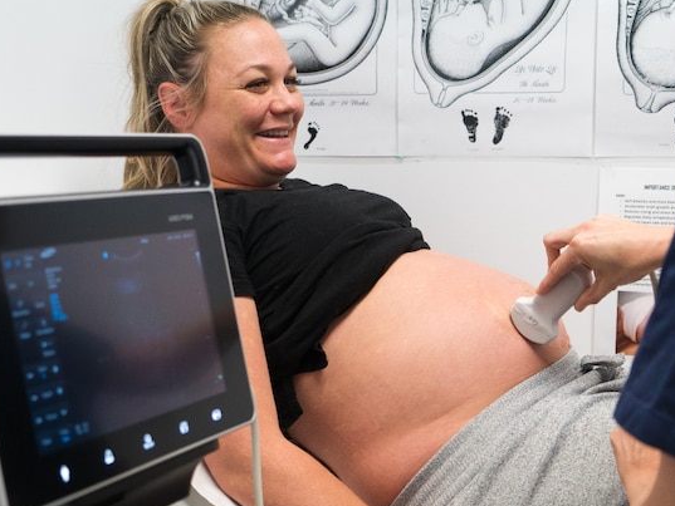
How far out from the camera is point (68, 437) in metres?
0.57

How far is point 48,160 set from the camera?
154 cm

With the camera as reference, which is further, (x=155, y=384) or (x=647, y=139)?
(x=647, y=139)

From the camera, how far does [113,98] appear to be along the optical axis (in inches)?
67.4

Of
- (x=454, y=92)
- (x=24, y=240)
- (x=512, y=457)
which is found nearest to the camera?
(x=24, y=240)

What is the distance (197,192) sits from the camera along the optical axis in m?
0.70

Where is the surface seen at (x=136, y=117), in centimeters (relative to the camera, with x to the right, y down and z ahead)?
(-36, -24, 149)

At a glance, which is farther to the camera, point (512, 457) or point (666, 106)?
point (666, 106)

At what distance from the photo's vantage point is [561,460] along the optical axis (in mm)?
998

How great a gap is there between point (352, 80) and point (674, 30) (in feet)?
2.09

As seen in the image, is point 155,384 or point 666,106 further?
point 666,106

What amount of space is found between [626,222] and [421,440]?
393mm

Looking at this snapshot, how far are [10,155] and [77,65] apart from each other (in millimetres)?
1091

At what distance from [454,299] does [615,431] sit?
0.41m

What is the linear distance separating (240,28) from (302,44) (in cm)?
35

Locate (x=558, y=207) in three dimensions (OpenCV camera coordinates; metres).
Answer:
(0.44, -0.09, 1.65)

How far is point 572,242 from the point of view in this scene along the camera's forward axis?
1.06 metres

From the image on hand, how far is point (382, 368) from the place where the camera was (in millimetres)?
1156

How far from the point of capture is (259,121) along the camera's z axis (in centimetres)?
140

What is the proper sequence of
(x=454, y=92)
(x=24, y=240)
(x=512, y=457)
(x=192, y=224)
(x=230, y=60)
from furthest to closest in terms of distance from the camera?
(x=454, y=92) → (x=230, y=60) → (x=512, y=457) → (x=192, y=224) → (x=24, y=240)

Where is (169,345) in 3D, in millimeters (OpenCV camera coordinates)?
(-132, 73, 653)

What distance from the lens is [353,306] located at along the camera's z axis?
1.23 m

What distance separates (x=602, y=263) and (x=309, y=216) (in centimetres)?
47
